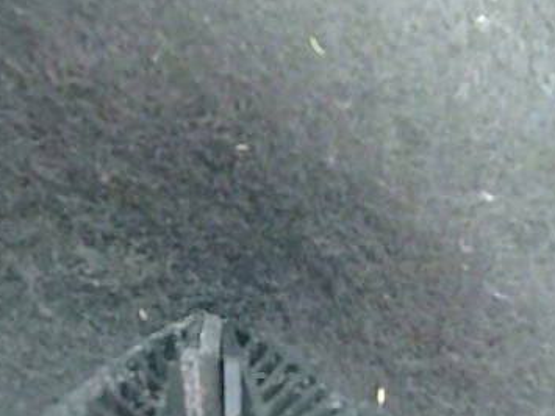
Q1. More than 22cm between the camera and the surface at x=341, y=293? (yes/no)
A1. no

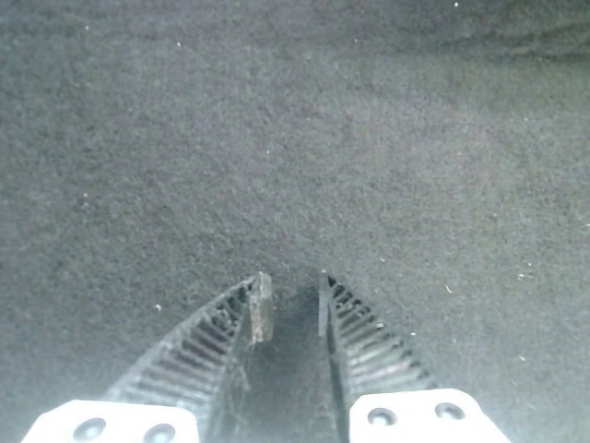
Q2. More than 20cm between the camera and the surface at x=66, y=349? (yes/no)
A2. no

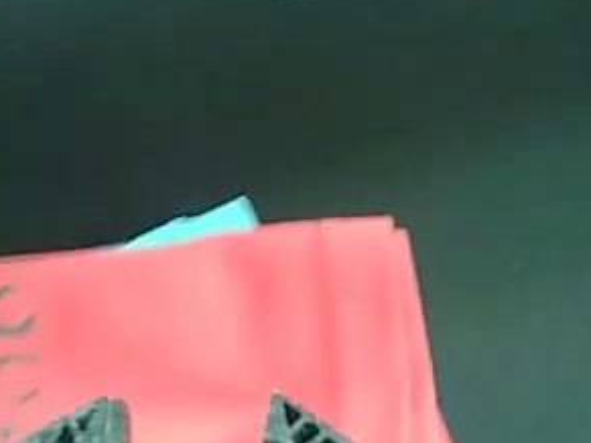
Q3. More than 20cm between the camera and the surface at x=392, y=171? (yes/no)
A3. yes

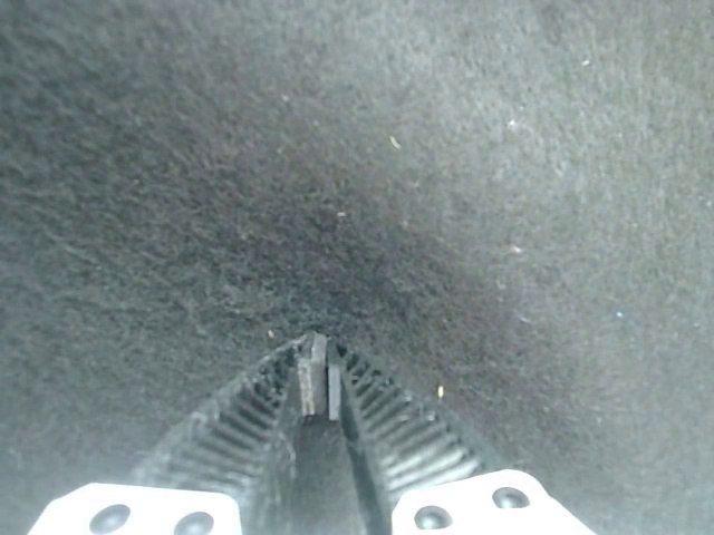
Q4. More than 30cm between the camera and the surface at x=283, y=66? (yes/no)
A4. no

